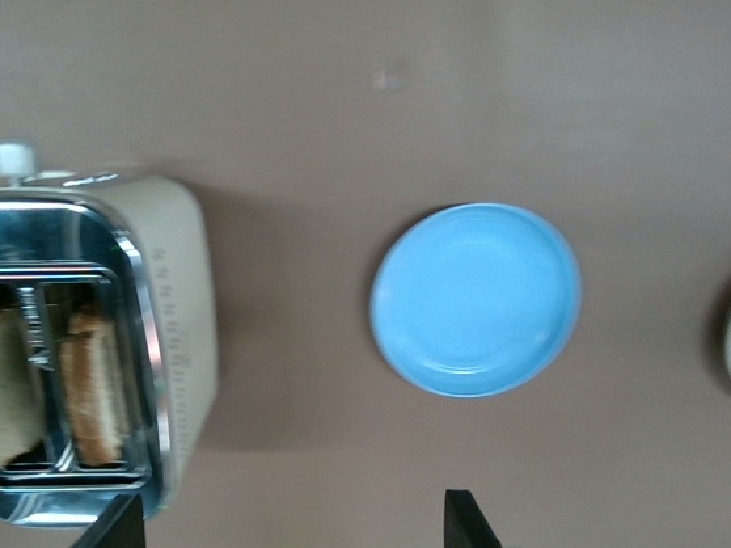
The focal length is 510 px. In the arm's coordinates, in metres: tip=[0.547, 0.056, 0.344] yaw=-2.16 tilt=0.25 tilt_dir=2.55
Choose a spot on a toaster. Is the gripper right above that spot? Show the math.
Toaster: pixel (118, 240)
Spot straight below the gripper: (318, 254)
Offset right in the picture ≈ -0.118 m
Offset up in the picture ≈ 0.054 m
Picture right, in the arm's axes = (cos(yaw), sin(yaw)) = (cos(-2.16), sin(-2.16)) = (-0.556, -0.831)
Picture up, in the arm's axes = (-sin(yaw), cos(yaw)) = (0.831, -0.556)
Move = offset right × picture right + offset up × picture up = -0.118 × (-0.556, -0.831) + 0.054 × (0.831, -0.556) = (0.110, 0.068) m
Goal = tip + move = (0.547, 0.056) + (0.110, 0.068) = (0.657, 0.124) m
Length of the move = √(0.110² + 0.068²) = 0.129 m
Lined up (within 0.02 m)? 0.129 ≥ 0.02, so no
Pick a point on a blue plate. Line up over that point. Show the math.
Blue plate: pixel (476, 299)
Spot straight below the gripper: (318, 254)
Offset right in the picture ≈ 0.156 m
Offset up in the picture ≈ -0.048 m
Picture right, in the arm's axes = (cos(yaw), sin(yaw)) = (cos(-2.16), sin(-2.16)) = (-0.556, -0.831)
Picture up, in the arm's axes = (-sin(yaw), cos(yaw)) = (0.831, -0.556)
Move = offset right × picture right + offset up × picture up = 0.156 × (-0.556, -0.831) + (-0.048) × (0.831, -0.556) = (-0.127, -0.103) m
Goal = tip + move = (0.547, 0.056) + (-0.127, -0.103) = (0.420, -0.047) m
Length of the move = √((-0.127)² + (-0.103)²) = 0.164 m
Lined up to begin with (within 0.02 m)? 0.164 ≥ 0.02, so no
